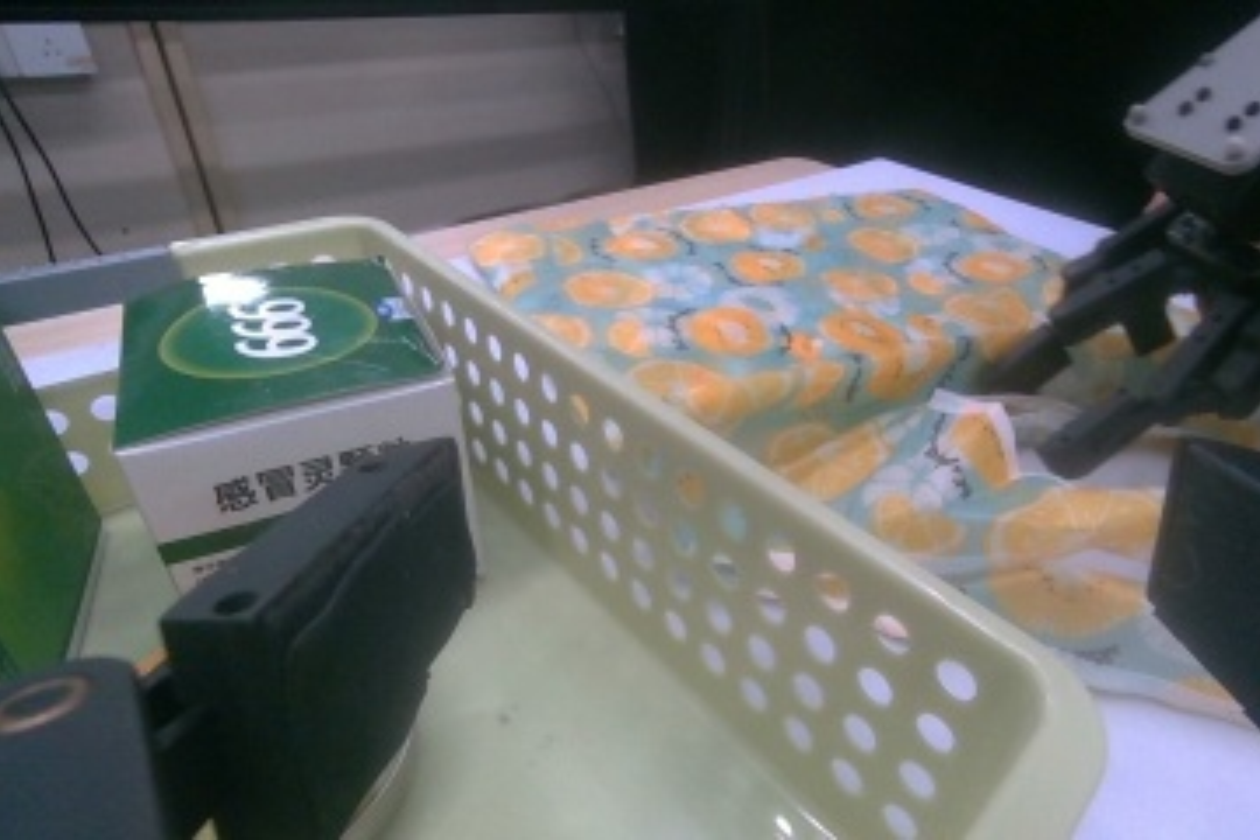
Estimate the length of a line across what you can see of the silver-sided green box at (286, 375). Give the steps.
Actual span ≈ 8.3 cm
Edge pixels: (122, 466), (407, 309)
Span in pixels = √((407 − 122)² + (466 − 309)²) = 325 px
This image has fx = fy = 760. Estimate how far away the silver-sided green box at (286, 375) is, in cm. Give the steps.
Depth = focal length × actual span ÷ span in pixels = 760 × 8.3 ÷ 325 = 19.4 cm
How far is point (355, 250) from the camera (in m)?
0.28
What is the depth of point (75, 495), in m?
0.23
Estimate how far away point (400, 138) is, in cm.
149.8
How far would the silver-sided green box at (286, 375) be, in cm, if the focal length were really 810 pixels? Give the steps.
Depth = focal length × actual span ÷ span in pixels = 810 × 8.3 ÷ 325 = 20.7 cm
